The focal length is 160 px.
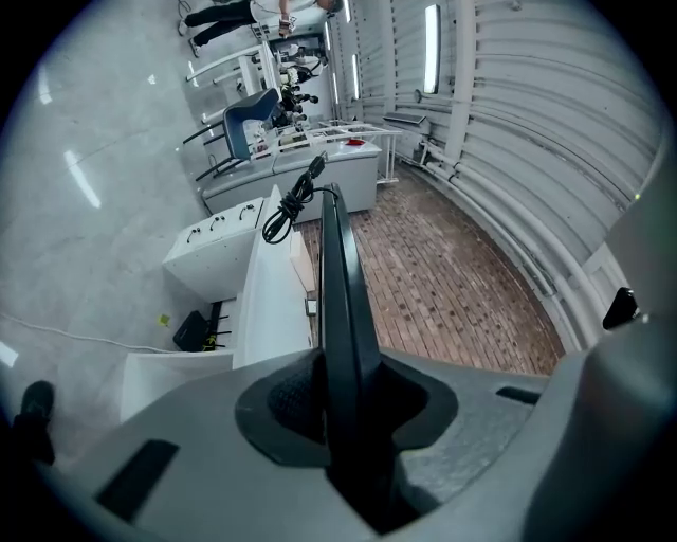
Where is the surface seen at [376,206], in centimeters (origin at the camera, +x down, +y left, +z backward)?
(-67.3, -39.0, -163.3)

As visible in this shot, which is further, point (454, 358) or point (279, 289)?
point (454, 358)

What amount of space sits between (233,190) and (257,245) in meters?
0.96

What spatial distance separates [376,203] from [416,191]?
662mm

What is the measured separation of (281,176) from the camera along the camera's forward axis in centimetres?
108.4

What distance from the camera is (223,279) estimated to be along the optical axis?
839 mm

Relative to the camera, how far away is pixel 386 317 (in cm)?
93.0

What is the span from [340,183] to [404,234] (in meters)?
0.71

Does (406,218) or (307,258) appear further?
(406,218)

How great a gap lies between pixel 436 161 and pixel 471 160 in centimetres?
48.2

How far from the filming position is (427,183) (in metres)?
1.96

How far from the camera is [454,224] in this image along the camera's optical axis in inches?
54.57

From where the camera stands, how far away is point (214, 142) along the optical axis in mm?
1154

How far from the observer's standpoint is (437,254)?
1.18 m

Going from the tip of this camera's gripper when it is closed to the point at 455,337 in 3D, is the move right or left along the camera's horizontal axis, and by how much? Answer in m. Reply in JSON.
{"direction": "right", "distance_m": 0.687}

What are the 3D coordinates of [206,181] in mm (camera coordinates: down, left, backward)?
(-804, 1215, -1099)

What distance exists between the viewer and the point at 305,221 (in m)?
1.56

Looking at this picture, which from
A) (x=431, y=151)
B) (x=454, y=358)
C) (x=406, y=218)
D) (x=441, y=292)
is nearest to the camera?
(x=454, y=358)

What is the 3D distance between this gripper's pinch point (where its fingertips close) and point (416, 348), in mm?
898

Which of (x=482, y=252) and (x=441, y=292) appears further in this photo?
(x=482, y=252)

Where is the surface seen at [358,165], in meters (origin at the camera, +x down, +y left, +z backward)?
(-0.834, -0.147, -1.149)

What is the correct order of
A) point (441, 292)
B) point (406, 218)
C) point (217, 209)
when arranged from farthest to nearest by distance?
point (406, 218) > point (217, 209) > point (441, 292)

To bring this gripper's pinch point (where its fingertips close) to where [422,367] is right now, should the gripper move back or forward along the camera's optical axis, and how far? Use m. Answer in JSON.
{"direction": "back", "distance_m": 0.041}

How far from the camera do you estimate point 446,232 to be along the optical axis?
132.8 centimetres

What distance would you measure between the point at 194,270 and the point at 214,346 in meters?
0.49

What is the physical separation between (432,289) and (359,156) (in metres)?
1.13

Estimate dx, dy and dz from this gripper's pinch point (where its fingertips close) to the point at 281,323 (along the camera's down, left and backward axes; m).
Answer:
(0.134, 0.209, -0.410)
